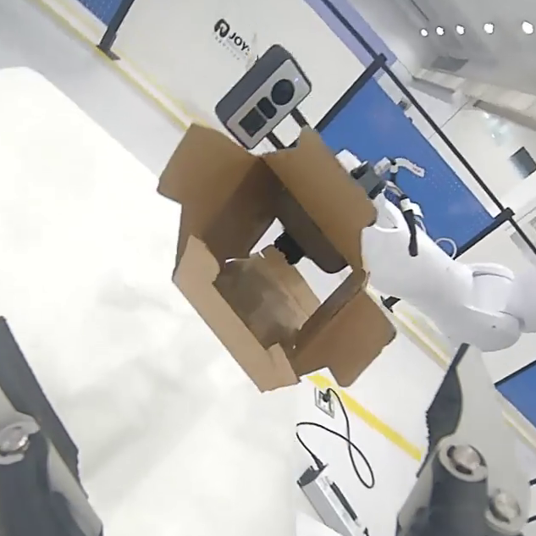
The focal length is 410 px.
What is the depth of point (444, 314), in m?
0.53
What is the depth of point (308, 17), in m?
2.43
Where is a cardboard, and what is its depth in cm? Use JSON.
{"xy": [258, 304], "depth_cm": 27.0}
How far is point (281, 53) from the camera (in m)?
0.28
